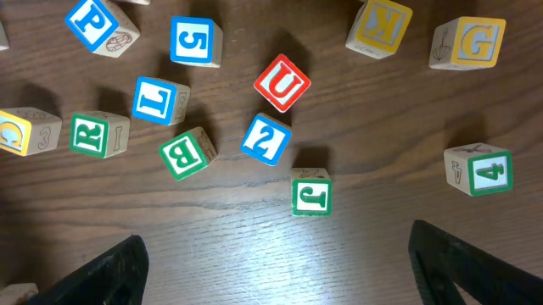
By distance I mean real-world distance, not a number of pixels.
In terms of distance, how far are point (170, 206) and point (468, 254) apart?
0.23m

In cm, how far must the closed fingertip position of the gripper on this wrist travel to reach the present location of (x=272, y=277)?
18.5

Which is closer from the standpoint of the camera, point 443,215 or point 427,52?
point 427,52

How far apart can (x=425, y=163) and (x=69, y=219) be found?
327mm

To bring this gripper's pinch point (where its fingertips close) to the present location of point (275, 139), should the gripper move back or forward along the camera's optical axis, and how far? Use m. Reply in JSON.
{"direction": "forward", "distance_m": 0.107}

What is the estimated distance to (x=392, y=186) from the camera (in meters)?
0.23

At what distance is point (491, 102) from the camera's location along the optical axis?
0.22 metres

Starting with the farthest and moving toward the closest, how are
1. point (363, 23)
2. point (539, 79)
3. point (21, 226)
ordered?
point (21, 226) > point (539, 79) > point (363, 23)

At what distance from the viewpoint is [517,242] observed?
239 millimetres

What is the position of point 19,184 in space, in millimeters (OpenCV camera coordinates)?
(-233, 31, 254)

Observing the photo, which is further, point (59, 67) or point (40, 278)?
point (40, 278)

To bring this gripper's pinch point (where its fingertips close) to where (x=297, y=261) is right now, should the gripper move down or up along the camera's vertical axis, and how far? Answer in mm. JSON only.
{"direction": "down", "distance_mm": 67}

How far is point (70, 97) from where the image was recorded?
0.769 ft

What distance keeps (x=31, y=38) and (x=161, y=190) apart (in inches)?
6.48

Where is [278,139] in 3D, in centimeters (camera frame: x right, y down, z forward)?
(0.7, -0.9, 20.1)

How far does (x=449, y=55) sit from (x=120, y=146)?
26.0 cm

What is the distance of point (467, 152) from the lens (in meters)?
0.21

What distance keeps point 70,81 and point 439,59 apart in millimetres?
295

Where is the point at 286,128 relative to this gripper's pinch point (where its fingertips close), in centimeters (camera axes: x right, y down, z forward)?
(1.3, -5.2, 10.7)

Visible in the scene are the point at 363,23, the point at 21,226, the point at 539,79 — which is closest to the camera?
the point at 363,23

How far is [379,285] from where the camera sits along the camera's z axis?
0.26 metres

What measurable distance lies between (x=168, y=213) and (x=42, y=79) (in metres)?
0.16

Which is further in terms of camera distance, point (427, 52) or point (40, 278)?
point (40, 278)

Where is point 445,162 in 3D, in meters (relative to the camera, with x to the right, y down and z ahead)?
(0.146, 0.009, 0.227)

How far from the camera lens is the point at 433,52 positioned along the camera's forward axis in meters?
0.21

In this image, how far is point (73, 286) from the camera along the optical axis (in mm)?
64

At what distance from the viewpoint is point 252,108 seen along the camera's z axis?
229 mm
